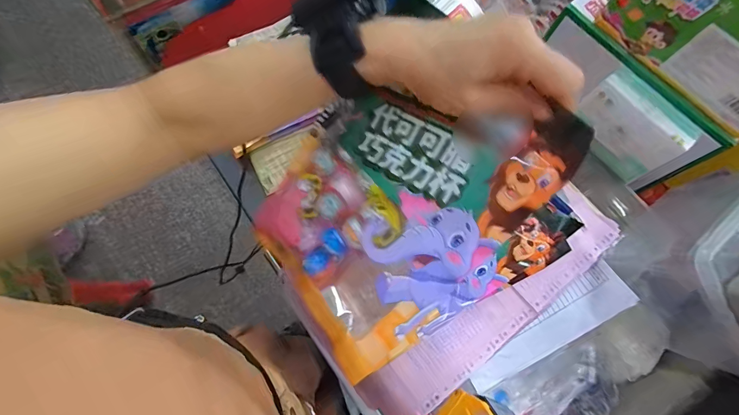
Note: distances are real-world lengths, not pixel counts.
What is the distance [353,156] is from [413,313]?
13.3cm

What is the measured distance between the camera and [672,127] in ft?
1.335

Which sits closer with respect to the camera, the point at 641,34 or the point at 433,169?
the point at 433,169

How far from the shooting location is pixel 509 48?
20.4cm

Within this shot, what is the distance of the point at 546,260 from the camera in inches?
16.68

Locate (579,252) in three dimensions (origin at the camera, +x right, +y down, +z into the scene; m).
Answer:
(0.246, 0.052, 0.432)

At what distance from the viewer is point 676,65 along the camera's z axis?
0.403 metres

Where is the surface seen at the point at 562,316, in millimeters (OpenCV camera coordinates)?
(224, 126, 428)

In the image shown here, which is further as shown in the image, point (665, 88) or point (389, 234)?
point (665, 88)

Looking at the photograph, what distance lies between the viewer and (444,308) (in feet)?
1.218

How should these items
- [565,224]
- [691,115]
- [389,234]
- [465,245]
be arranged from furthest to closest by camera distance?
[691,115], [565,224], [389,234], [465,245]

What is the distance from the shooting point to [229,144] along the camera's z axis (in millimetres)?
302

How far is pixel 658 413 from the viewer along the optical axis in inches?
15.59

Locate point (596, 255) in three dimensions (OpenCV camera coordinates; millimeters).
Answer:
(266, 56, 432)

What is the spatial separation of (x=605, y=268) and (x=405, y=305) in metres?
0.287

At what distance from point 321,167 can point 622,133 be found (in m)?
0.370

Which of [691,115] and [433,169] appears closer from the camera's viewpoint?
[433,169]

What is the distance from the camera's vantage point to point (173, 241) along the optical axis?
1.311 metres

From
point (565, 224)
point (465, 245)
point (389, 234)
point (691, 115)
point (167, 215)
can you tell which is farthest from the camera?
point (167, 215)

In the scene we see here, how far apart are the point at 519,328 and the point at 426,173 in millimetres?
254

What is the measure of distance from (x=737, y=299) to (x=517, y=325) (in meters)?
0.185

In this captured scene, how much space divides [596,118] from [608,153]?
5.2 centimetres

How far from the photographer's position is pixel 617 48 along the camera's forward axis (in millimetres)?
444
